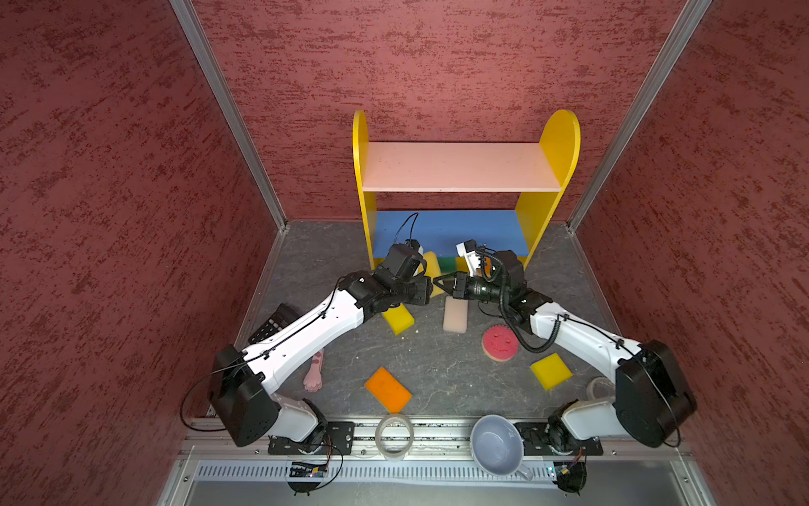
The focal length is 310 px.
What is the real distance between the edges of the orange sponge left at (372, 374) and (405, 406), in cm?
11.9
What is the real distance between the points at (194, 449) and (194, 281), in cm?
40.5
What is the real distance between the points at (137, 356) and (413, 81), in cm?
91.6
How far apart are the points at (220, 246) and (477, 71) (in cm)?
87.4
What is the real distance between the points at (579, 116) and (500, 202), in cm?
38.6
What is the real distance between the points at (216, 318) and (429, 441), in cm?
67.1
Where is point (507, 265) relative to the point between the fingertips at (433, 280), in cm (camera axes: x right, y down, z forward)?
14.5, -4.8, -16.0
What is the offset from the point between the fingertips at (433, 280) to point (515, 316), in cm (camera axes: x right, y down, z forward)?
15.7, 5.8, -16.8
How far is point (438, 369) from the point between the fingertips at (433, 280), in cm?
27.1
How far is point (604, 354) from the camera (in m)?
0.48
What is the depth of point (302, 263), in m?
1.11
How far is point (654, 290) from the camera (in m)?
0.85
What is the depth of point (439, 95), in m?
0.88
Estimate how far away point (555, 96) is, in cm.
88.7
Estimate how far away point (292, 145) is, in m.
1.01
